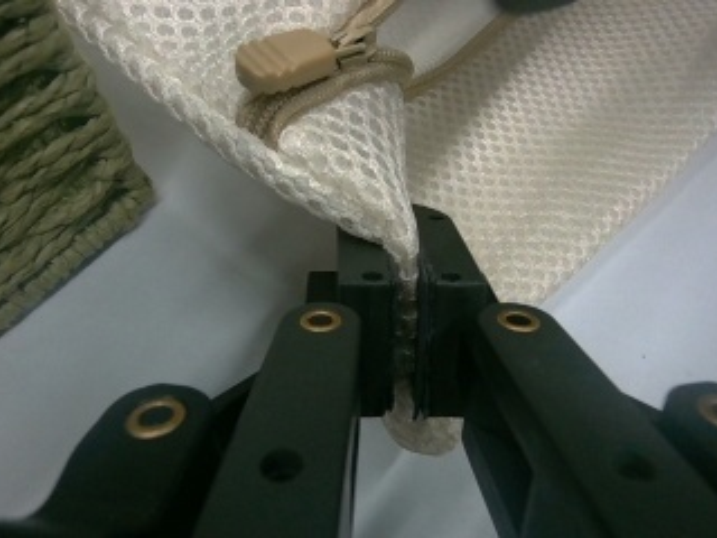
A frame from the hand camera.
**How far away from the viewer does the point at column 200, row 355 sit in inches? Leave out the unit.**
4.3

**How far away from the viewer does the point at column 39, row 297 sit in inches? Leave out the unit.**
4.2

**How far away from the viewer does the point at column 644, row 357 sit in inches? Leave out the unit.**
4.6

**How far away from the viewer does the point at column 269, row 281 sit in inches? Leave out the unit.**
4.7

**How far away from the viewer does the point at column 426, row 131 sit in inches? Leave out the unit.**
5.0

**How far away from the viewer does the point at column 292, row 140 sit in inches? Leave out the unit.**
3.1

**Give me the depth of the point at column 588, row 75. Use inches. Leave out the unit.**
5.8

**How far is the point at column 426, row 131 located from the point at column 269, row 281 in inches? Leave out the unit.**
2.2

